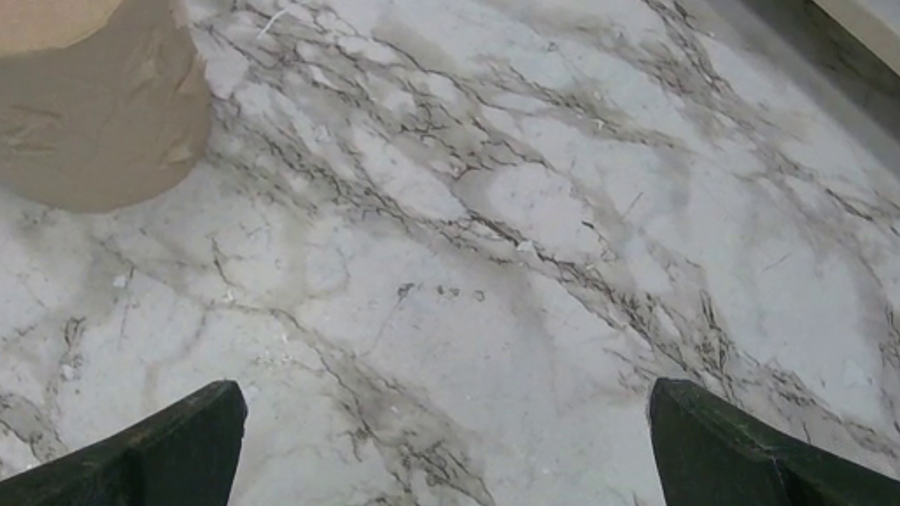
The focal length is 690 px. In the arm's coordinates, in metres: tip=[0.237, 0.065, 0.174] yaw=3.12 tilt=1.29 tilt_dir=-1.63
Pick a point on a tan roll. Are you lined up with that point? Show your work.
Tan roll: at (56, 55)
Going straight down, the gripper lands at: (411, 500)
Offset right in the picture ≈ -0.132 m
Offset up in the picture ≈ 0.136 m
Picture right, in the arm's axes = (cos(yaw), sin(yaw)) = (cos(3.12), sin(3.12)) = (-1.000, 0.022)
Picture up, in the arm's axes = (-sin(yaw), cos(yaw)) = (-0.022, -1.000)
Move = offset right * picture right + offset up * picture up = -0.132 * (-1.000, 0.022) + 0.136 * (-0.022, -1.000) = (0.129, -0.139) m
Target = tip + move = (0.237, 0.065) + (0.129, -0.139) = (0.366, -0.074) m
Distance to move = sqrt(0.129^2 + (-0.139)^2) = 0.190 m
Lined up (within 0.02 m)? 0.190 >= 0.02, so no
